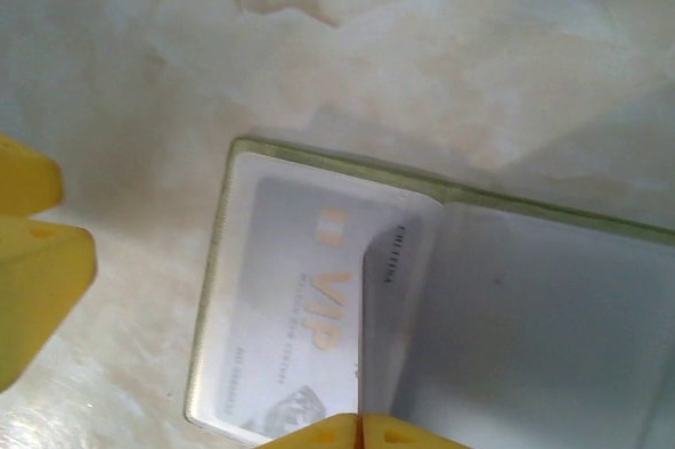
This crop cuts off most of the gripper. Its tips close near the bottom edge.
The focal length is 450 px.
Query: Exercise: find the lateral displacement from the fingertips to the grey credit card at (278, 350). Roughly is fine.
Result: 3 cm left
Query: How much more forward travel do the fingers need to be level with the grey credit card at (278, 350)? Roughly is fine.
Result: 5 cm
